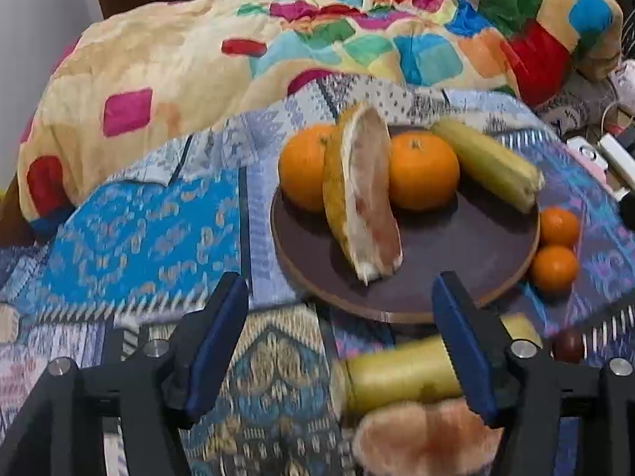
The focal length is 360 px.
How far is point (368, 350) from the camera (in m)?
0.191
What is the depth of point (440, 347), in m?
0.160
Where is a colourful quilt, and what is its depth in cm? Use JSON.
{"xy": [152, 74], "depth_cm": 51.9}
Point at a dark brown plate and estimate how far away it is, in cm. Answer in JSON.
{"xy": [479, 238], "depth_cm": 23.6}
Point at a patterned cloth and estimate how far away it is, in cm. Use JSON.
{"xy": [65, 290], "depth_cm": 22.2}
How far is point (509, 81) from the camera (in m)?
0.546
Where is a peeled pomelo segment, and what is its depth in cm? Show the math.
Position in the image: (357, 204)
Opposite edges: (350, 106), (369, 282)
Size in pixels = sqrt((369 - 350)^2 + (282 - 106)^2) = 177 px
Physical size ≈ 10.8 cm
Distance from the camera = focal length * physical size / size in pixels = 360 * 10.8 / 177 = 22.0 cm
